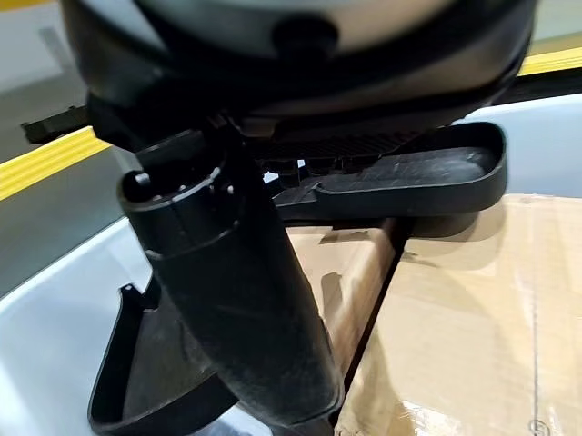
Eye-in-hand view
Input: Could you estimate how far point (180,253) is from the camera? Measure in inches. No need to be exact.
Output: roughly 3 inches
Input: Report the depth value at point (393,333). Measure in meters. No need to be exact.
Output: roughly 0.21 meters
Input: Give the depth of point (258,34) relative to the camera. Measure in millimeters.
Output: roughly 46 millimeters
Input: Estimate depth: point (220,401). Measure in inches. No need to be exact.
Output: roughly 6 inches
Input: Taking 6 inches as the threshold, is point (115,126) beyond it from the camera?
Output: no
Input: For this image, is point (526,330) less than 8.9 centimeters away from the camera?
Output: no
